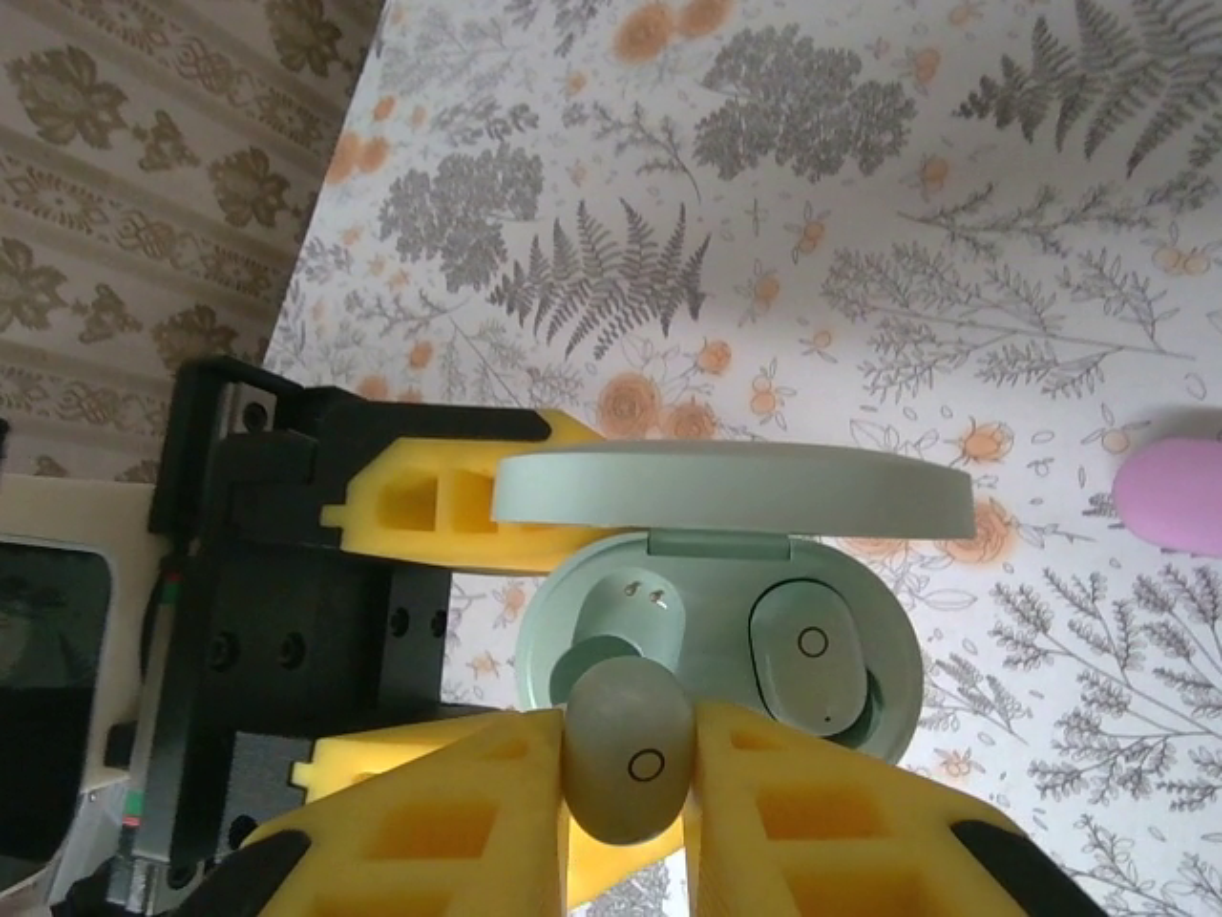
Operator: What is the position of the lid expressed in the camera frame? Axes: x right, y down, z forward. Answer in meters.
Robot: (0.016, 0.003, 0.075)
Operator: With the camera at the origin and axes x right, y down, z forward, what are the coordinates of the tiny pale round plastic earbud in meters?
Robot: (0.002, 0.028, 0.080)
